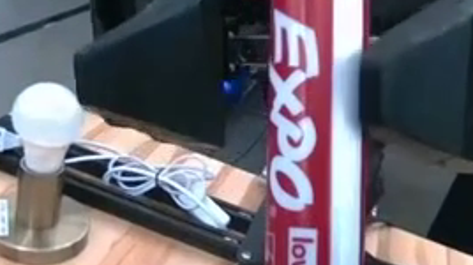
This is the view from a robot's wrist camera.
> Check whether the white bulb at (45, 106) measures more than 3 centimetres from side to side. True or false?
True.
